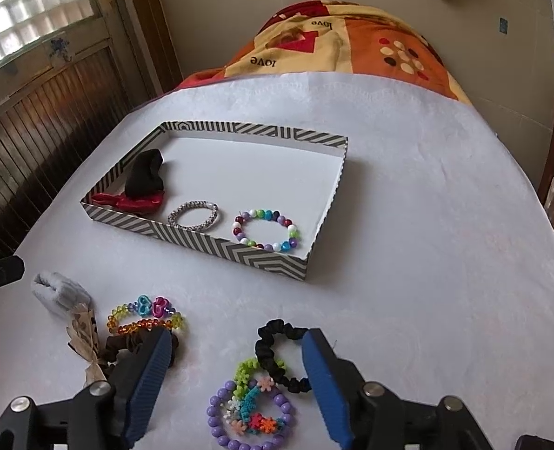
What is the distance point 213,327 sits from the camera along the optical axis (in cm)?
24.5

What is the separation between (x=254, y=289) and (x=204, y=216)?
4.79 inches

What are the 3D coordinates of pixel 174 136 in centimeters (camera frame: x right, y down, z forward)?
(-18.6, -17.0, 49.3)

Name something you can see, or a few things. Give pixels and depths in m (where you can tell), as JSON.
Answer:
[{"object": "brown scrunchie", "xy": [126, 344], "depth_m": 0.219}, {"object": "multicolour bead bracelet", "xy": [268, 232]}, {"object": "black scrunchie", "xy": [279, 329], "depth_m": 0.229}, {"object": "silvery bracelet", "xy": [196, 216]}, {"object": "patterned orange blanket", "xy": [340, 49], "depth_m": 0.527}, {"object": "purple bead bracelet", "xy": [219, 430]}]

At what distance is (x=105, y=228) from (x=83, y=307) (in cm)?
15.0

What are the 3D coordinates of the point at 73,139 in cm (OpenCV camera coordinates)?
(-47.5, -22.5, 53.8)

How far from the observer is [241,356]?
22.6cm

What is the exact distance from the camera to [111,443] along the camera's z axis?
0.158ft

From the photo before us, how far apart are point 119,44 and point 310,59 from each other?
540mm

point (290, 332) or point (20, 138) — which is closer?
point (290, 332)

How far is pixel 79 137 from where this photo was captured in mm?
558

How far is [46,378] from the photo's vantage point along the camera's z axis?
198mm

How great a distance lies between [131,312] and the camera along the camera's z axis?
0.837ft

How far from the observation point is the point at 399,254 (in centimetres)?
29.1

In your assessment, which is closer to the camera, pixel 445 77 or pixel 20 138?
pixel 20 138

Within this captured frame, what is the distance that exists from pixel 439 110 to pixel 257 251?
1.480 ft

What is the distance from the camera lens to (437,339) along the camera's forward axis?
0.224 m

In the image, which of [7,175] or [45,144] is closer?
[7,175]
